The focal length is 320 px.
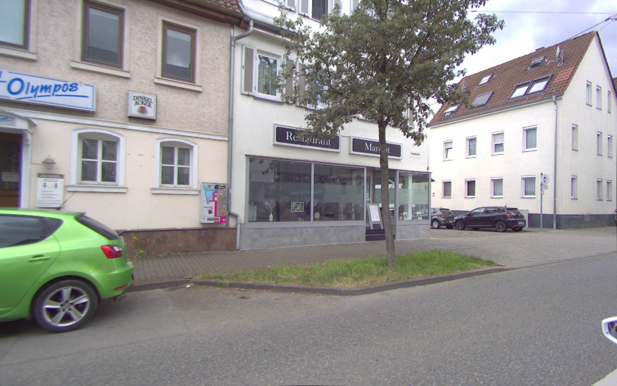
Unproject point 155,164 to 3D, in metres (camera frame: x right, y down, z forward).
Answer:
(-3.90, -0.74, 7.95)

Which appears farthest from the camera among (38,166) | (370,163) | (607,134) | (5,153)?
(607,134)

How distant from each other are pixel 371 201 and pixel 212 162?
6448mm

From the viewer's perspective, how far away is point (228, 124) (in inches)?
346

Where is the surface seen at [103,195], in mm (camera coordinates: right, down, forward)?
(-4845, -1, 7394)

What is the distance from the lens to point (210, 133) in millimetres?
8603

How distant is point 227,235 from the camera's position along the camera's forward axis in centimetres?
875

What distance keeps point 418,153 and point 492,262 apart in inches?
230

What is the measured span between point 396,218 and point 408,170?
1.93 meters

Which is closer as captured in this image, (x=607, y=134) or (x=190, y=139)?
(x=190, y=139)

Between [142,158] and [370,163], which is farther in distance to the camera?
[370,163]

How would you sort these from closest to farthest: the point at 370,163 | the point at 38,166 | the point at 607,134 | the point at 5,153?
the point at 38,166 < the point at 5,153 < the point at 370,163 < the point at 607,134

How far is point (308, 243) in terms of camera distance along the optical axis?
388 inches

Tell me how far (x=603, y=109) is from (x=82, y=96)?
3004 cm

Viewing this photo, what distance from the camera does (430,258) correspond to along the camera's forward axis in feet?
25.9

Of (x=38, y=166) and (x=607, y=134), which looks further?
(x=607, y=134)

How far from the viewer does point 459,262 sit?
7413mm

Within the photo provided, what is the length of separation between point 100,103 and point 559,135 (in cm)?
2269

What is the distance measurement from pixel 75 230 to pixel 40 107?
4639 millimetres

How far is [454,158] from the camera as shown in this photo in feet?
80.3

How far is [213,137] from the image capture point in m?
8.67

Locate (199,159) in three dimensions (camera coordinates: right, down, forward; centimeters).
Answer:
(-301, -94, 850)

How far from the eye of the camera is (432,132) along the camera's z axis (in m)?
26.3
